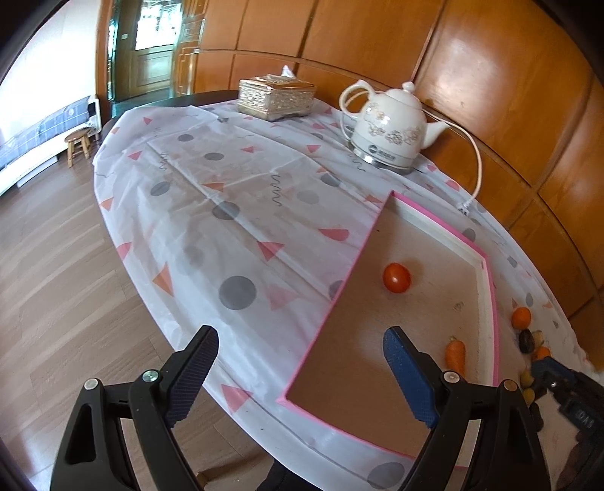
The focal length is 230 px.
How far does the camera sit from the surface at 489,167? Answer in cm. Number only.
37.4
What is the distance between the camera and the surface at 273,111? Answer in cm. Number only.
45.4
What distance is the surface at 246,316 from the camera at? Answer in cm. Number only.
17.5
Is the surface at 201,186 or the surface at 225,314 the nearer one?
surface at 225,314
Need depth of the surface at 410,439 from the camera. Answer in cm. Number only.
12.9
